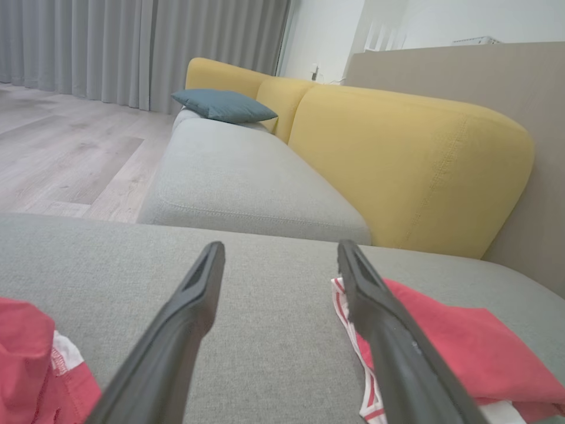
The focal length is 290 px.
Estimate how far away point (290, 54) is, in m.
2.933
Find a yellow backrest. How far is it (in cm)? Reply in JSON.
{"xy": [424, 158], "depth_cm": 67.2}
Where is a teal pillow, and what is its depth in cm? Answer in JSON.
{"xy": [228, 106], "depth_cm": 159.9}
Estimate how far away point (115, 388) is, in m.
0.056
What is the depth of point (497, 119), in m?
0.639
